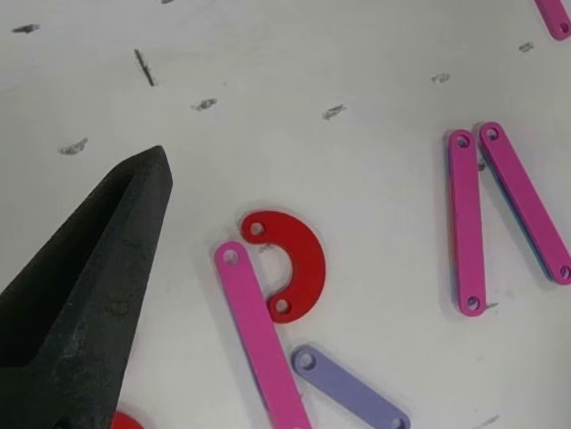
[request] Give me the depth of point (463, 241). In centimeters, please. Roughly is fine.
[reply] 43 cm.
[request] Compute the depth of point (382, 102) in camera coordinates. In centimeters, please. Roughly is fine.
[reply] 44 cm.
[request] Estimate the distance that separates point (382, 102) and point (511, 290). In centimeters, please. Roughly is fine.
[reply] 16 cm.
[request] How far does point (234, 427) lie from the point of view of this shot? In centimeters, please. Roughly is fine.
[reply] 39 cm.
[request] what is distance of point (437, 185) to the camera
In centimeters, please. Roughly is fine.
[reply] 44 cm.
